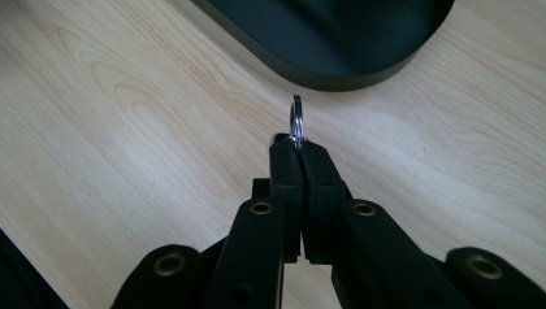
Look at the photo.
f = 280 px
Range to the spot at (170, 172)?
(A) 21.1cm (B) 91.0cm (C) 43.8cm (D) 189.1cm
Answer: A
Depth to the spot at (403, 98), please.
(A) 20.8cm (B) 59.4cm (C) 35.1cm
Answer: A
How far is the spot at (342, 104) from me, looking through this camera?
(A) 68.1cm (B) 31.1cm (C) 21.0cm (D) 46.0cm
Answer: C
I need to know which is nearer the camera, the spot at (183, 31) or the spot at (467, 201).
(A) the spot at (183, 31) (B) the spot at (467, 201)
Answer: B
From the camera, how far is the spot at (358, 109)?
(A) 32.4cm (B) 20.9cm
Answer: B
